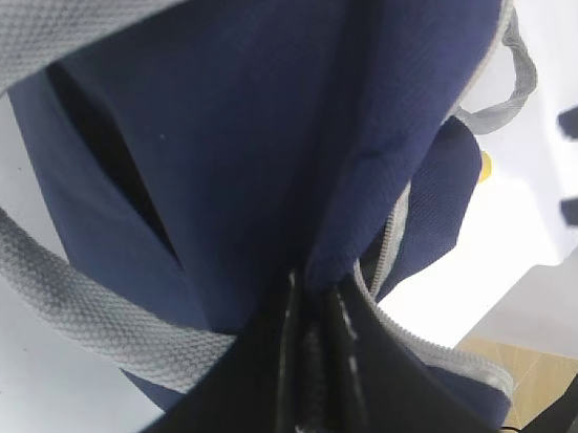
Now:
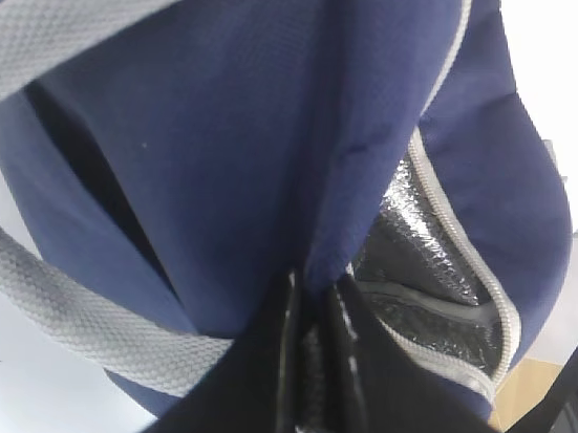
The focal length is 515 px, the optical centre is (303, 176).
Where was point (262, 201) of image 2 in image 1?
[283, 194]
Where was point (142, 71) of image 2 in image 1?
[163, 65]
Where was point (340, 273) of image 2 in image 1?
moved
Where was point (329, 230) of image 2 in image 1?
moved
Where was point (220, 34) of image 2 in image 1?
[241, 26]
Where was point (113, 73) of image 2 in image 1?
[135, 68]
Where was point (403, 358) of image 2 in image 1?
on the gripper
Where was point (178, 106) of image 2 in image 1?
[199, 99]
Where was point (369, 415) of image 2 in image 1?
on the gripper
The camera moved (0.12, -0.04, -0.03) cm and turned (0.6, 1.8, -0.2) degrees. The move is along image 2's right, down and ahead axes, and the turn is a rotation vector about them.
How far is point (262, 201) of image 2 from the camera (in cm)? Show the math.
Match in image 1: (283, 194)
Lens distortion: small
Corrected for the turn = (283, 194) rotated by (-0.6, -1.8, 0.2) degrees = (267, 199)
Parallax in x = 267 - 262 = 5 px, too small to triangulate
Depth ≈ 12.4 cm
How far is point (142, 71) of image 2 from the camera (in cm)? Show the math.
Match in image 1: (163, 65)
Lens distortion: small
Corrected for the turn = (163, 65) rotated by (-0.6, -1.8, 0.2) degrees = (146, 69)
Parallax in x = 146 - 142 = 4 px, too small to triangulate
Depth ≈ 11.5 cm
